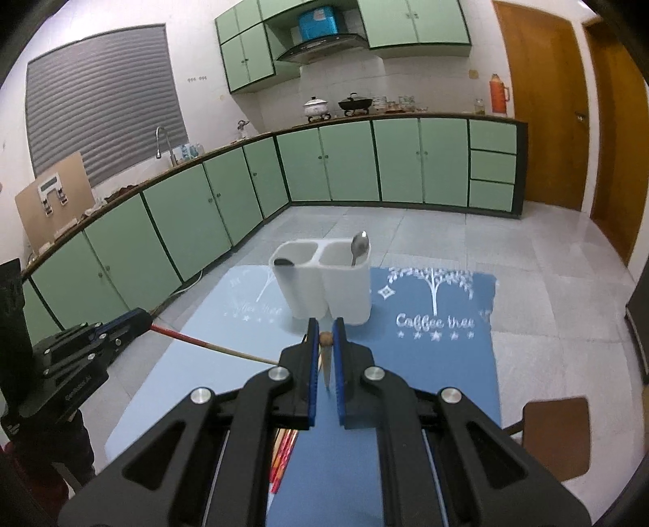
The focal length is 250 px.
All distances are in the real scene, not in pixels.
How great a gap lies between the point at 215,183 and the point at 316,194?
3.217 ft

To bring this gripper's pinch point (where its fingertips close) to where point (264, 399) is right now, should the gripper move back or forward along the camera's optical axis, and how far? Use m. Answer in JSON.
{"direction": "back", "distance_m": 0.065}

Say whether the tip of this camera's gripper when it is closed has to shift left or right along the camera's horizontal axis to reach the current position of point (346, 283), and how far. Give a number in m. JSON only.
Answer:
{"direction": "right", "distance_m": 0.028}

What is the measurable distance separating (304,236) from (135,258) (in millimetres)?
1207

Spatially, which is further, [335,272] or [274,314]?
[274,314]

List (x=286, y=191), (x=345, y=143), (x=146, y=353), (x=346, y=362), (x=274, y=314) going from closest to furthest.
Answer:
(x=346, y=362) → (x=274, y=314) → (x=146, y=353) → (x=345, y=143) → (x=286, y=191)

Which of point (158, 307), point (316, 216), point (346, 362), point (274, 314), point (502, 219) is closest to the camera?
point (346, 362)

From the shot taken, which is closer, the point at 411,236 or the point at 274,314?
the point at 274,314

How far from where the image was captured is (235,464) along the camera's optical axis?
0.131 ft

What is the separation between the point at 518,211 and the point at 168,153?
2900 millimetres

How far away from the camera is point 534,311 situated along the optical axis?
0.85 m

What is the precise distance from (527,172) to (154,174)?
3298 mm

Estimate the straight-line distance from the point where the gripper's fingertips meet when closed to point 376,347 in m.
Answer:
0.26

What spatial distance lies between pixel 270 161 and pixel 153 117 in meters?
1.20

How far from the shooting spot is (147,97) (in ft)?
4.30

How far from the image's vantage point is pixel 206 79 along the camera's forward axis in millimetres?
1755

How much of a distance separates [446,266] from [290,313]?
1.09 m

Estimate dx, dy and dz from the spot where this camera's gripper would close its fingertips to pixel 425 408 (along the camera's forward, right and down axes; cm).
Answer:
(-6.5, 3.0, 0.9)

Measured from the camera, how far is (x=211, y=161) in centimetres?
151.5

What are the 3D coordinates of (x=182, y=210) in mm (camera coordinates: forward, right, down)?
(1404, -933, -356)

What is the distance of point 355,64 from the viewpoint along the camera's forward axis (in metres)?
1.78

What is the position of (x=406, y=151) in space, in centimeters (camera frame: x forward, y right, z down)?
(166.7, 61.3, -85.6)

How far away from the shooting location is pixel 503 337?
2.651 feet

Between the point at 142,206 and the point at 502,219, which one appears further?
the point at 502,219

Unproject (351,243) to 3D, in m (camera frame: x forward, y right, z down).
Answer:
(0.385, 0.041, -0.035)

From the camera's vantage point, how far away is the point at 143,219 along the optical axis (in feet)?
3.87

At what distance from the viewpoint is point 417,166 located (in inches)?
66.72
